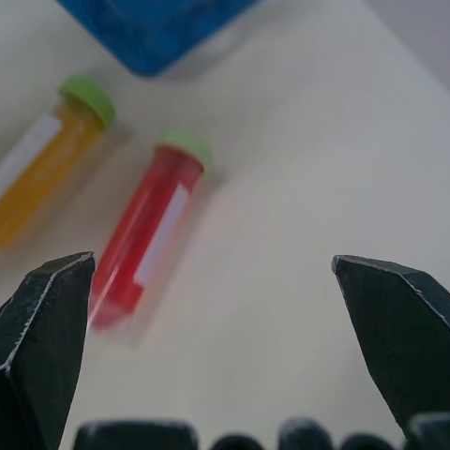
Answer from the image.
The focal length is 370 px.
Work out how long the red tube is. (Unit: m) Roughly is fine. approximately 0.12 meters
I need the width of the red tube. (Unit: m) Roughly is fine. approximately 0.03 meters
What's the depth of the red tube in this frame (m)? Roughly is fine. approximately 0.19 meters
